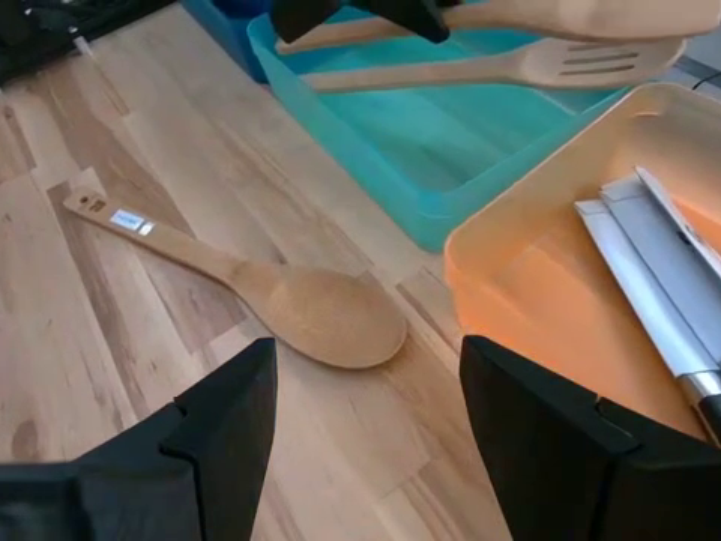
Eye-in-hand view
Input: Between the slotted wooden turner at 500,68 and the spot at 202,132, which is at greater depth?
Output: The spot at 202,132.
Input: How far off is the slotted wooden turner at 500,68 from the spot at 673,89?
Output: 10.1 centimetres.
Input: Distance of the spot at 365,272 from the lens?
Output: 32.4 centimetres.
